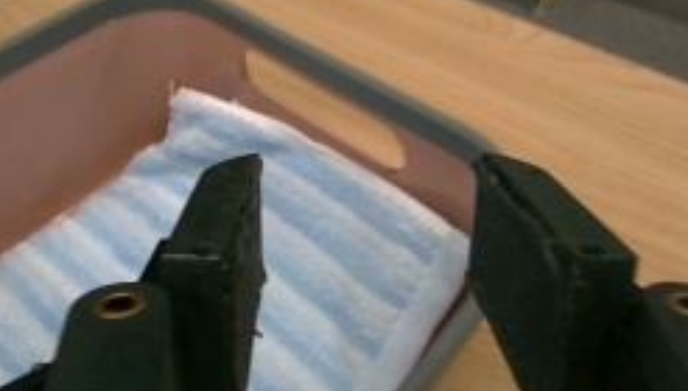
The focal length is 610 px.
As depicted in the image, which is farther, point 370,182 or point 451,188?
point 370,182

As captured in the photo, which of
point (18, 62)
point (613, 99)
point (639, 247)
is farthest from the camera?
point (613, 99)

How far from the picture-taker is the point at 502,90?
336 mm

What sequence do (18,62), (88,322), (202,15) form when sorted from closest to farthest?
(88,322) → (18,62) → (202,15)

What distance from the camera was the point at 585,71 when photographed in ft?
1.138

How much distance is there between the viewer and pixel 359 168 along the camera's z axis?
9.06 inches

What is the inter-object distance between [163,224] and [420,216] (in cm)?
10.5

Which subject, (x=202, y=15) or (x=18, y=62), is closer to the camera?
(x=18, y=62)

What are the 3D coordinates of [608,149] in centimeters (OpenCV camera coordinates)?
(13.2, -2.3, 30.8)

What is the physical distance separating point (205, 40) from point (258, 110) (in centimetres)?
3.7

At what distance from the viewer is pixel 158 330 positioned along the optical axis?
0.065m

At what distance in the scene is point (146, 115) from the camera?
28.3cm

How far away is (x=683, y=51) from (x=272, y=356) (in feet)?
4.384

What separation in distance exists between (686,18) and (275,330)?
1.440 m

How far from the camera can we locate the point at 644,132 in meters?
0.316

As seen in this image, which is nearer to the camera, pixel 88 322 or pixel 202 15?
pixel 88 322

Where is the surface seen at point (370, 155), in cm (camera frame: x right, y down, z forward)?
(1.0, -1.6, 23.6)

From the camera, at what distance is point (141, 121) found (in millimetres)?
283

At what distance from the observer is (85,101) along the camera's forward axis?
10.01 inches

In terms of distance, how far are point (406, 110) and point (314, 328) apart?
0.271 ft

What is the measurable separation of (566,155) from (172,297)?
0.884 ft

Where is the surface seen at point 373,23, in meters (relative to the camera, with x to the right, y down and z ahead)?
(0.018, -0.107, 0.374)

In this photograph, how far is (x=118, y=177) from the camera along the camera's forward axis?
0.951 ft
